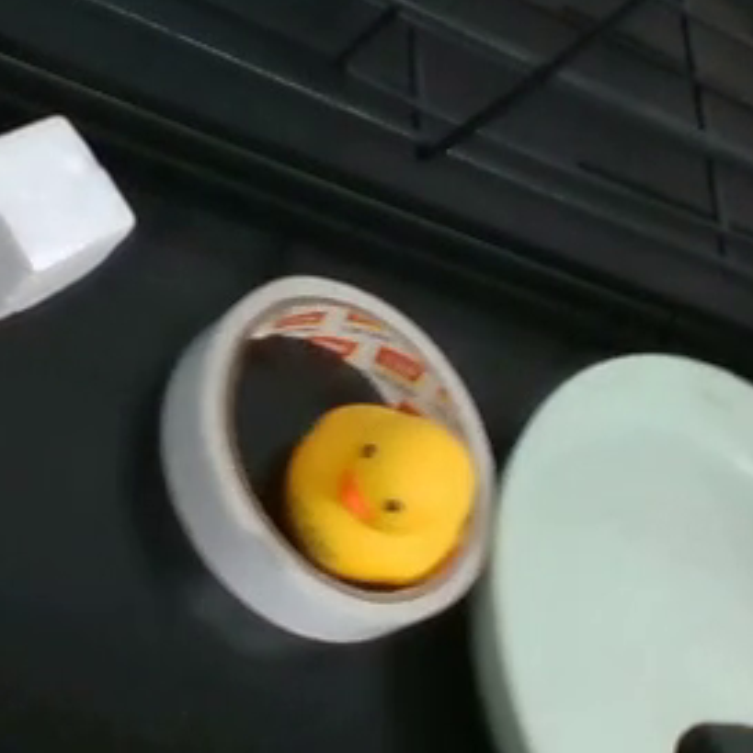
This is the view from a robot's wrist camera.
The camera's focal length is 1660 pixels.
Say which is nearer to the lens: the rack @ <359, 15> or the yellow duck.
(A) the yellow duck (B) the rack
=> (A)
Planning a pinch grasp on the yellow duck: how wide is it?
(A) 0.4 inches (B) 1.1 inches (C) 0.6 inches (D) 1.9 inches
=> (D)
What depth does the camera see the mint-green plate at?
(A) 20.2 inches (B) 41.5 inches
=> (A)
